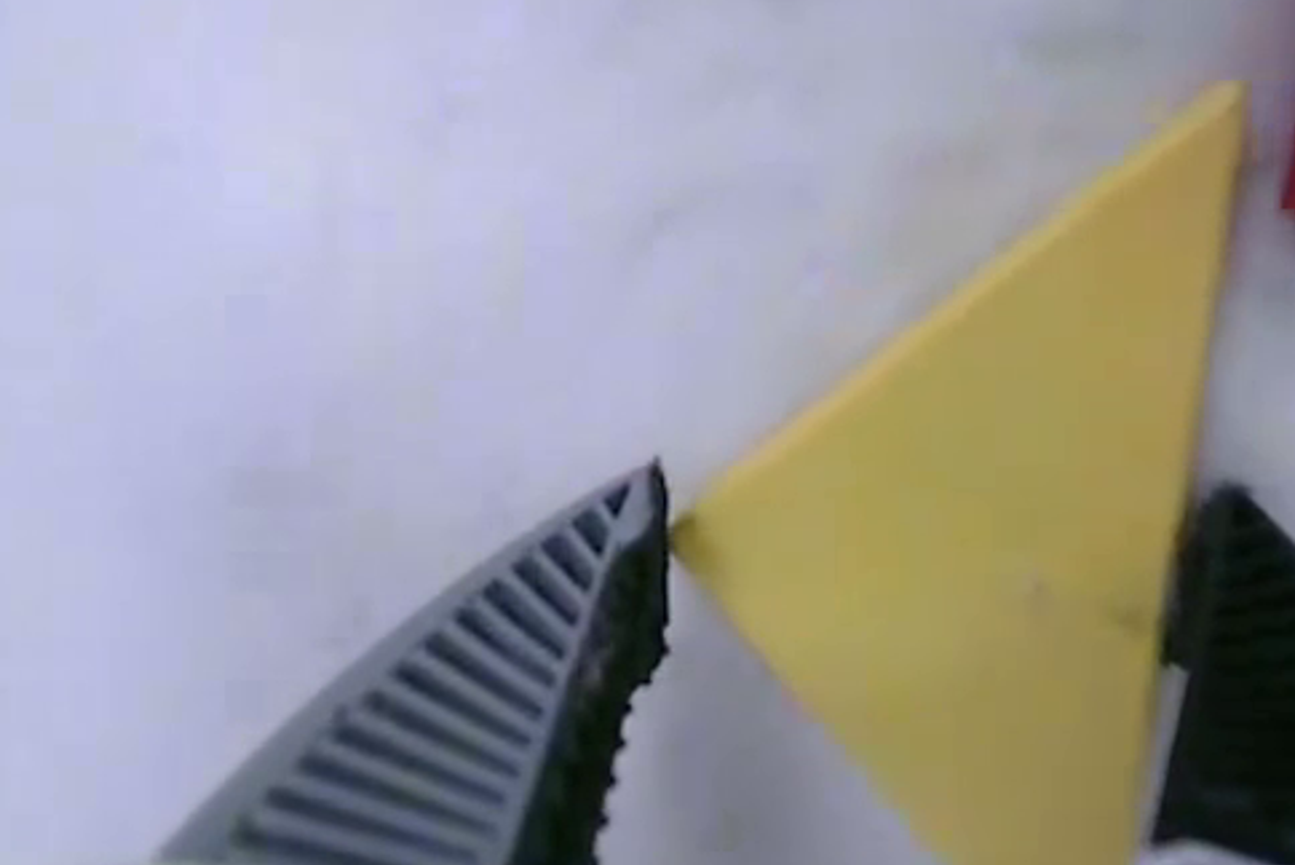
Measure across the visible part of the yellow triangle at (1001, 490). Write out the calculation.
Actual span ≈ 3.8 cm
Edge pixels: (755, 453), (1178, 518)
Span in pixels = √((1178 − 755)² + (518 − 453)²) = 428 px
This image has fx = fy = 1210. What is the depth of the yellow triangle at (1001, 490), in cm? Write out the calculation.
Depth = focal length × actual span / span in pixels = 1210 × 3.8 / 428 = 10.7 cm
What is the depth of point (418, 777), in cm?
8.5
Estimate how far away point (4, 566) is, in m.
0.136
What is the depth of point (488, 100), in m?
0.112
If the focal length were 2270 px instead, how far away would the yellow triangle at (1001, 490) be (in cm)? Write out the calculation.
Depth = focal length × actual span / span in pixels = 2270 × 3.8 / 428 = 20.2 cm
